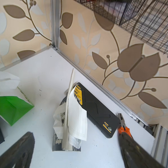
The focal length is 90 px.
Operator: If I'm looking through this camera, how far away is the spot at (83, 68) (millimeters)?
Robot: approx. 607 mm
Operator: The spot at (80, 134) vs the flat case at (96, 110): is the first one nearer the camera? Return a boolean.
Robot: true
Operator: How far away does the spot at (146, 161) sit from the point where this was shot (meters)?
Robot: approx. 0.065 m
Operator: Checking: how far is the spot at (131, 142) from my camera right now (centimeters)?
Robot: approx. 8.1 cm
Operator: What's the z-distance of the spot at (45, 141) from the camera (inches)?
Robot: approx. 12.6 in
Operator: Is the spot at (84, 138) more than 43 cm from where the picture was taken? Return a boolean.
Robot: false
